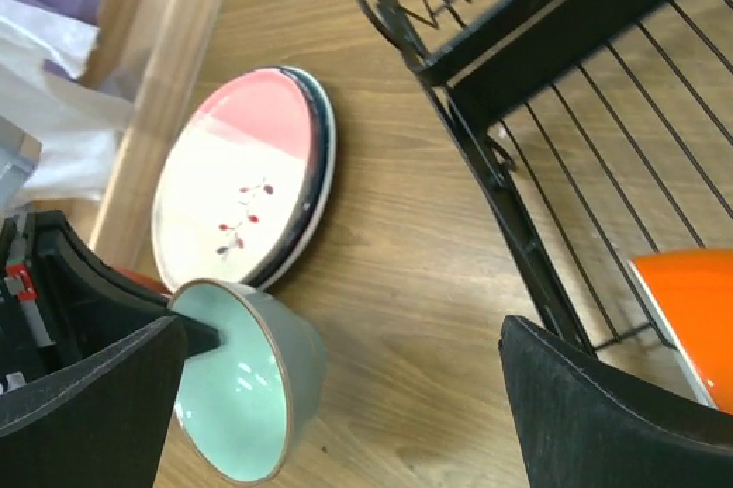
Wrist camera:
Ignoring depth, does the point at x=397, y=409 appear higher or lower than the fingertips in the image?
The point at x=397, y=409 is lower in the image.

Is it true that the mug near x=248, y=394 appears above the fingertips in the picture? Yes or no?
No.

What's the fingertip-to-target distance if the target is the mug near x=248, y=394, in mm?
Something like 212 millimeters.

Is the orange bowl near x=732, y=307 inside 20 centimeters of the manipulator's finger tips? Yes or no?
yes

